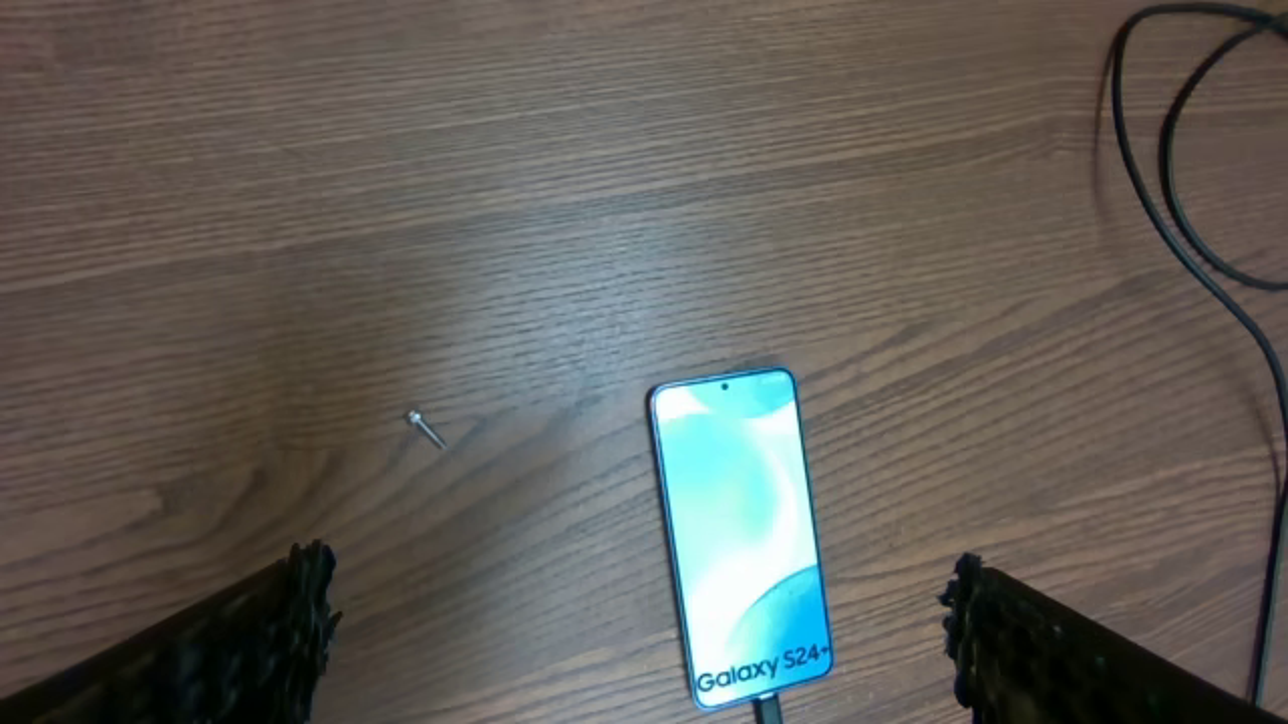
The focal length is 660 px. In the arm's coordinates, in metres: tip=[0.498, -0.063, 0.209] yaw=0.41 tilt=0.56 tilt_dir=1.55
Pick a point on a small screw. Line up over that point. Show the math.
Small screw: at (417, 423)
Where the gripper would land: (526, 458)
Gap right in the picture ≈ -0.047 m
Gap up in the picture ≈ 0.016 m
Picture right, in the arm's axes = (cos(yaw), sin(yaw)) = (cos(0.41), sin(0.41)) = (0.917, 0.399)
Picture up, in the arm's axes = (-sin(yaw), cos(yaw)) = (-0.399, 0.917)
Move = gap right * picture right + gap up * picture up = -0.047 * (0.917, 0.399) + 0.016 * (-0.399, 0.917) = (-0.049, -0.004) m
New position = tip + move = (0.498, -0.063) + (-0.049, -0.004) = (0.449, -0.067) m
Length of the move = sqrt((-0.049)^2 + (-0.004)^2) = 0.049 m
Lined up already (within 0.02 m)? 0.049 >= 0.02, so no
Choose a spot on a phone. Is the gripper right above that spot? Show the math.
Phone: at (727, 419)
Where the gripper would land: (526, 458)
Gap right in the picture ≈ 0.095 m
Gap up in the picture ≈ 0.018 m
Picture right, in the arm's axes = (cos(yaw), sin(yaw)) = (cos(0.41), sin(0.41)) = (0.917, 0.399)
Picture up, in the arm's axes = (-sin(yaw), cos(yaw)) = (-0.399, 0.917)
Move = gap right * picture right + gap up * picture up = 0.095 * (0.917, 0.399) + 0.018 * (-0.399, 0.917) = (0.080, 0.054) m
New position = tip + move = (0.498, -0.063) + (0.080, 0.054) = (0.578, -0.009) m
Length of the move = sqrt(0.080^2 + 0.054^2) = 0.097 m
Lined up (within 0.02 m)? 0.097 >= 0.02, so no
